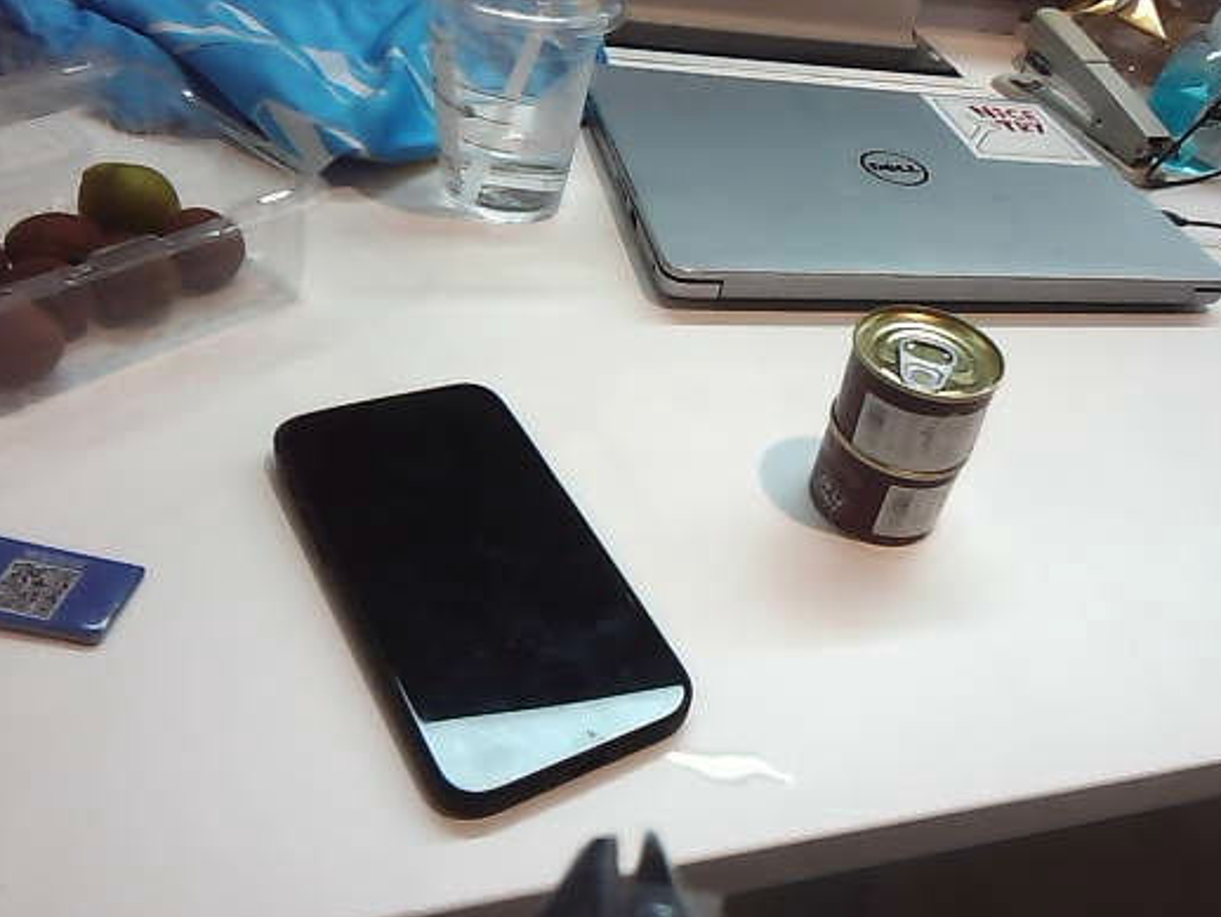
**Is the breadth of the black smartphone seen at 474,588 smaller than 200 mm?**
Yes

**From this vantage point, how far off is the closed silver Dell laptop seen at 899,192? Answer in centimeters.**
Approx. 58.8 cm

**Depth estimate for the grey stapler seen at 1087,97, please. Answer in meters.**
Approx. 0.746 m

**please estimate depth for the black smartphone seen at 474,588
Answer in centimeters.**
Approx. 33.5 cm

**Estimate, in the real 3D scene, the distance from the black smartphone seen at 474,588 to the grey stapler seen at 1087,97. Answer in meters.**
Approx. 0.600 m

